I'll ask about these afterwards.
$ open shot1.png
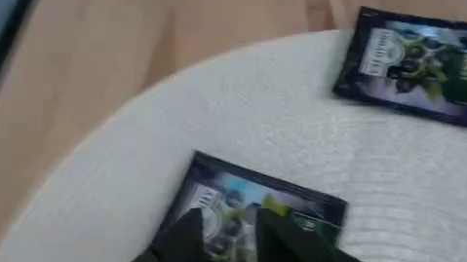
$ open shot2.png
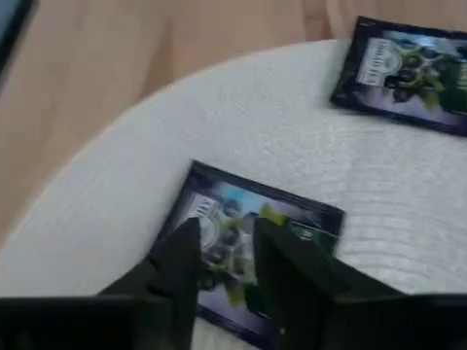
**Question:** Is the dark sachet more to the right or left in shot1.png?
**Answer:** right

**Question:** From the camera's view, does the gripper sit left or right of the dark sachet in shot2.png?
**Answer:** left

